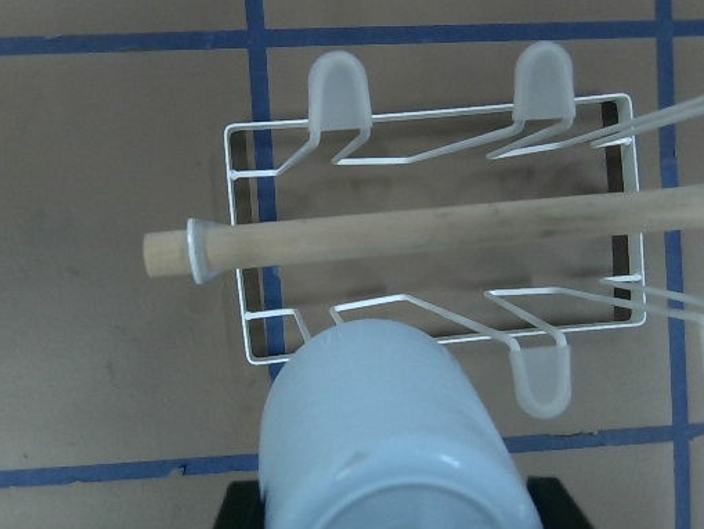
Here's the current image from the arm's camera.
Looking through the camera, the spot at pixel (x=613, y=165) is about 38 cm away.
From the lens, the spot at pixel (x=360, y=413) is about 15 cm away.
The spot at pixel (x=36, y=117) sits 35 cm from the camera.
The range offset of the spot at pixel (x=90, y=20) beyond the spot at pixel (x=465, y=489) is 22 cm.
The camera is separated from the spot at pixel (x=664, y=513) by 39 cm.
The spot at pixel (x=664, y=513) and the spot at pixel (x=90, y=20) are 44 cm apart.
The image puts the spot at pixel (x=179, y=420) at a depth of 37 cm.
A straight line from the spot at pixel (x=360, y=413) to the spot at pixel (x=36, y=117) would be 29 cm long.
